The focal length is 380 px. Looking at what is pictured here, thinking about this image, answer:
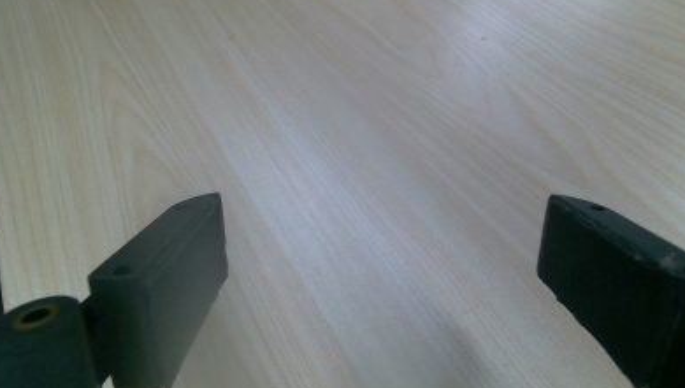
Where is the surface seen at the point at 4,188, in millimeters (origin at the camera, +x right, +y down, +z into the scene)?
(-169, -3, 191)

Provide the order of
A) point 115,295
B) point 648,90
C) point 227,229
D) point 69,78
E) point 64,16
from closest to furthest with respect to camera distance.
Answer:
1. point 115,295
2. point 227,229
3. point 648,90
4. point 69,78
5. point 64,16

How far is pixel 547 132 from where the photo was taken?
19.0cm

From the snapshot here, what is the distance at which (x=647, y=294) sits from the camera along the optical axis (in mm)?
68

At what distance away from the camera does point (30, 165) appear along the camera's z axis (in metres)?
0.198

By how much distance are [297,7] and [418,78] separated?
106 millimetres

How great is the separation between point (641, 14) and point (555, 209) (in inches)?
9.10

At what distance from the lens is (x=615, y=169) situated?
0.577 feet

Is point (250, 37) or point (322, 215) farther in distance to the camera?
point (250, 37)

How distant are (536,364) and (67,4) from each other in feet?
1.203

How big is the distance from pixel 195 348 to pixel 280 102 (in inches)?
5.11

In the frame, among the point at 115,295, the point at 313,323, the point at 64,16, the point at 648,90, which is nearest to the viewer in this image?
the point at 115,295

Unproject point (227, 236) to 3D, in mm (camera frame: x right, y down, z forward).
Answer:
(-51, 19, 169)

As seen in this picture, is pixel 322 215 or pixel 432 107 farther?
pixel 432 107

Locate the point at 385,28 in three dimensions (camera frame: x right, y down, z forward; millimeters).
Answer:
(28, -106, 242)

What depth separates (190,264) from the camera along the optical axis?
0.080 m

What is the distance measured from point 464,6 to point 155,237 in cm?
25.0

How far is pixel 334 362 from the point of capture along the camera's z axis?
0.457ft

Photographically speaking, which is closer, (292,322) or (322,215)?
(292,322)

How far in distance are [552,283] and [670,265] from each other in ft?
0.106

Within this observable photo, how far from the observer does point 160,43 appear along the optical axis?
0.811ft

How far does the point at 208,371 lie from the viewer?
140 millimetres

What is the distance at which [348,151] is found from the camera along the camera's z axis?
7.50 inches
